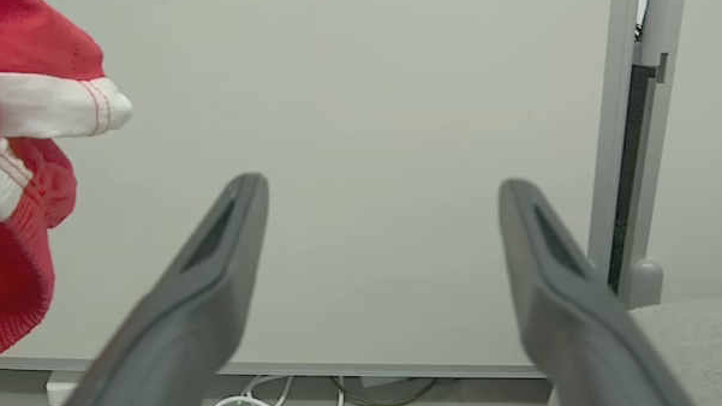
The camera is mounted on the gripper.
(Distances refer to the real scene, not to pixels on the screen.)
What is the distance between the point at x=316, y=292 and the point at x=84, y=324, measured point to point?
33.9 cm

How do the point at x=84, y=324 and the point at x=445, y=184 compare, which is closer to the camera?
The point at x=445, y=184

Which has the larger distance to the camera, the point at x=651, y=66 or the point at x=383, y=366?
The point at x=383, y=366

closest to cam between the point at x=135, y=237 and the point at x=410, y=63?
The point at x=410, y=63

Depth reading at the point at x=316, y=292?
79.8 cm

